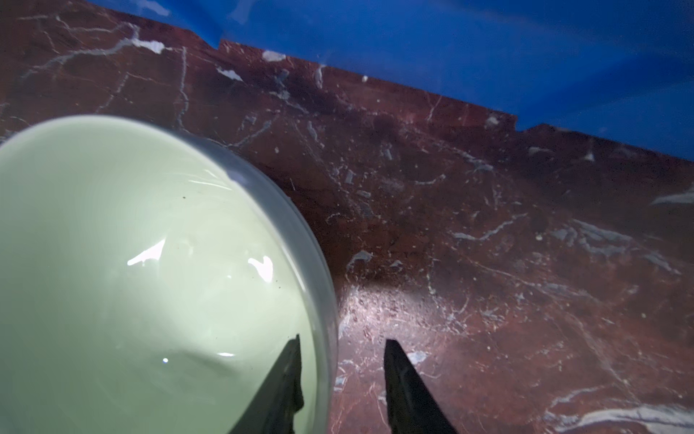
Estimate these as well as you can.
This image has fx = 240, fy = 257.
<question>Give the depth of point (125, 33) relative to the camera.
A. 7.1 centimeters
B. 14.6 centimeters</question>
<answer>B</answer>
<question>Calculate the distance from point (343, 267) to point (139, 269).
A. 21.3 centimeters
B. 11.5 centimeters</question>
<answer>B</answer>
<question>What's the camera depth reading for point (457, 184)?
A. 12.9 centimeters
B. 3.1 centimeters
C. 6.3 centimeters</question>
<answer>A</answer>
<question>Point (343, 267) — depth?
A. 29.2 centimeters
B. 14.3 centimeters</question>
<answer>B</answer>
